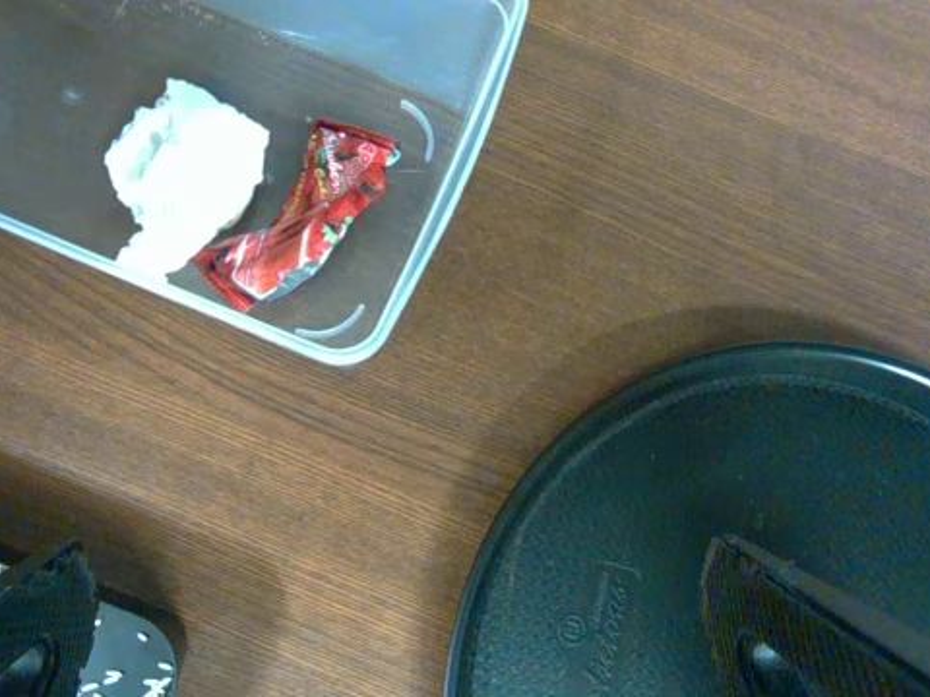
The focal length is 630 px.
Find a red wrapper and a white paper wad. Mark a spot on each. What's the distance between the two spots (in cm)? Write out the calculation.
Red wrapper: at (299, 213), depth ≈ 30.6 cm
White paper wad: at (186, 165), depth ≈ 30.8 cm
Gap across the image ≈ 6.1 cm
Depth gap = 30.8 − 30.6 = 0.2 cm
Straight-line distance = √(gap across the image² + depth gap²) = √(6.1² + 0.2²) = 6.1 cm
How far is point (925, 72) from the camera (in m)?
0.377
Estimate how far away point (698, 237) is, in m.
0.350
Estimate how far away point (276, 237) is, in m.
0.300
